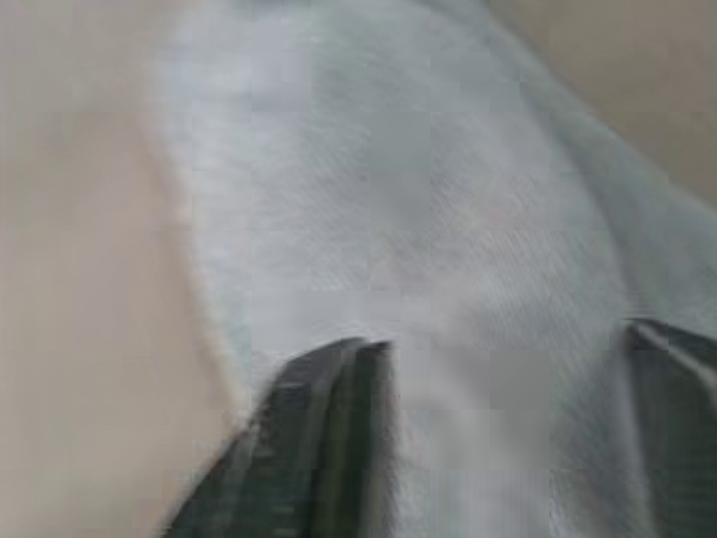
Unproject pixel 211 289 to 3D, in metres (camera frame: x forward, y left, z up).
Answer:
(0.149, 0.029, -0.004)

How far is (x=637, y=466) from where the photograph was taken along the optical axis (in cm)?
9.1

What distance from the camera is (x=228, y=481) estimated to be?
0.07m

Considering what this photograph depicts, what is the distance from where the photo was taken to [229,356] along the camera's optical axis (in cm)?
14.3

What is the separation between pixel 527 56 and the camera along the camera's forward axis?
15.8cm

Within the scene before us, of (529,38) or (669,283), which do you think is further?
(529,38)

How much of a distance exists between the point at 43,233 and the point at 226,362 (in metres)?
0.07

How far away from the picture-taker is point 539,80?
0.490 ft

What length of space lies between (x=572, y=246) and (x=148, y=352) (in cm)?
9.4

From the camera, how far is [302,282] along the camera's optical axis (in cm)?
13.1

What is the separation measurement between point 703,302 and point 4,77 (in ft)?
0.62

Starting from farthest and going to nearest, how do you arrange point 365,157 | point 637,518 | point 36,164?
point 36,164, point 365,157, point 637,518

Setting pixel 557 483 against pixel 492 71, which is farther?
pixel 492 71

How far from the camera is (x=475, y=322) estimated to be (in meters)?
0.11

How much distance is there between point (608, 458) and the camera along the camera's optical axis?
0.09 metres

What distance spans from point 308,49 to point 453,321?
7.2 centimetres

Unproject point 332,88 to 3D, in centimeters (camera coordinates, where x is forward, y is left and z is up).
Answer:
(14.6, 0.5, 3.5)

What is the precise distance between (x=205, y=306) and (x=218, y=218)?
2.0 centimetres

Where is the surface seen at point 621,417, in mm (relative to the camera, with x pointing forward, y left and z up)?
(95, -35, -20)

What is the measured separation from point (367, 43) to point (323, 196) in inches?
1.45

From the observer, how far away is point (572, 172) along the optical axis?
12.4cm

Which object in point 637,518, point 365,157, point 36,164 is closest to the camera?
point 637,518
